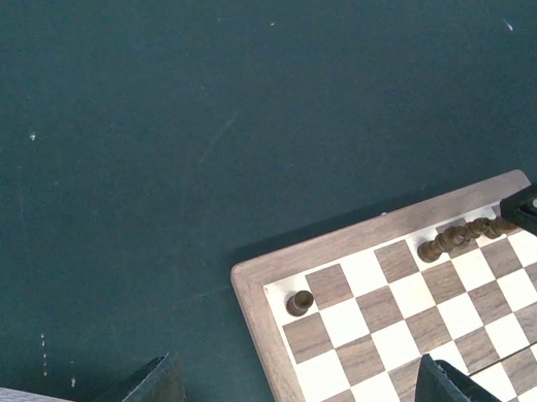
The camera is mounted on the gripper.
Tell me whether the jaws would still fall short of the board seen at (x=340, y=362) once pushed 0.3 metres along their axis. True or false? False
Is the board seen at (x=340, y=362) on the gripper's right or left side? Right
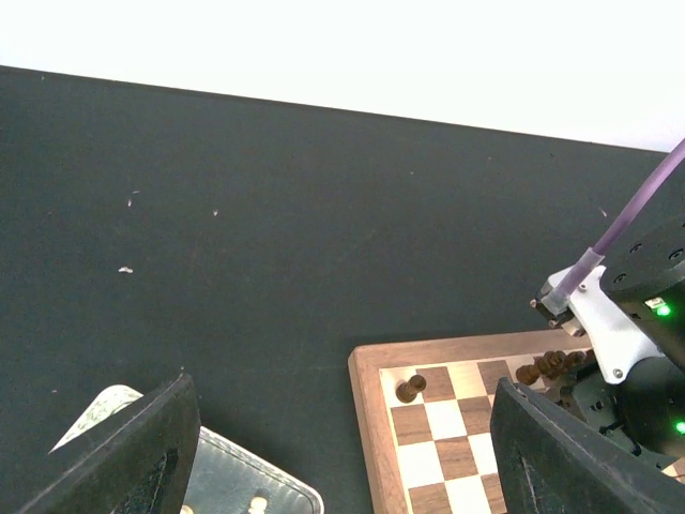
Tell me whether the jaws would still fall short of the board seen at (x=429, y=455) once pushed 0.1 metres along their axis. True or false? True
Is the board seen at (x=429, y=455) on the gripper's right or left side? Right
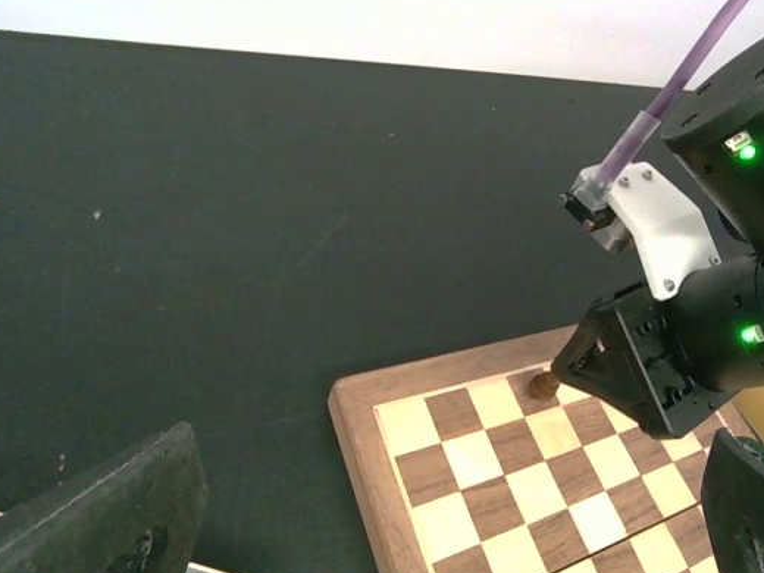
Tell me whether the jaws would still fall short of the board seen at (x=506, y=501) once pushed 0.26 metres along their axis. True or false? False
Is the board seen at (x=506, y=501) on the gripper's right or left side? Right
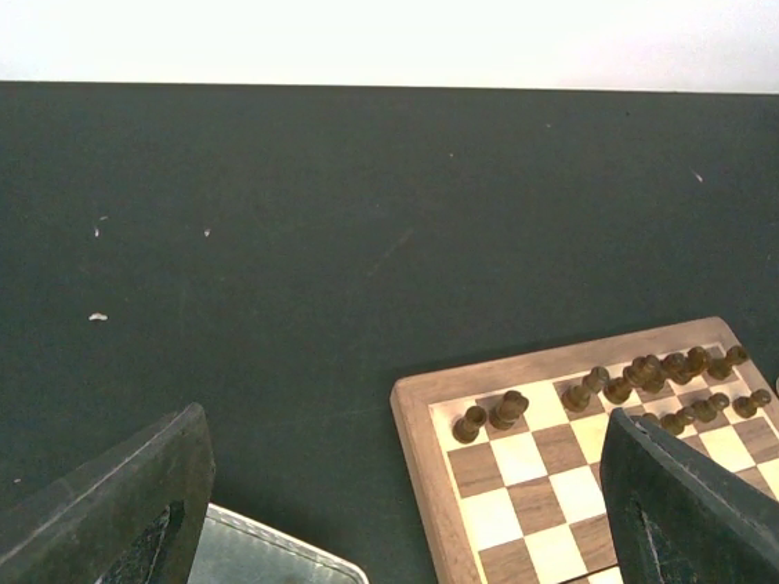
Tell me whether the jaws would still fall short of the metal tray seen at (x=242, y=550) once pushed 0.24 metres along their axis. True or false? False
Is the metal tray on the gripper's right or left side? Left
